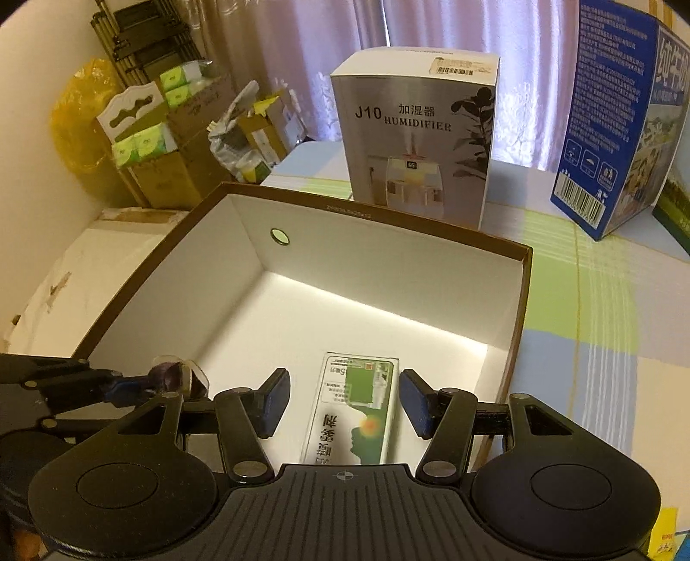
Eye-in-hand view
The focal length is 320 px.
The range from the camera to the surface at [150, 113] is 34.5 in.
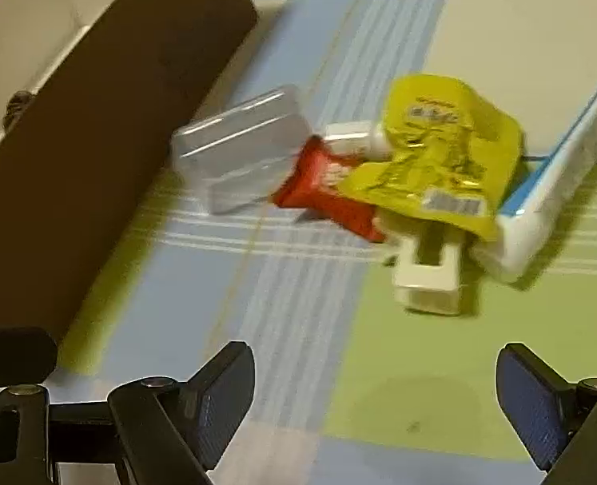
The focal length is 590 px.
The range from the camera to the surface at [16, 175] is 12.1 in.
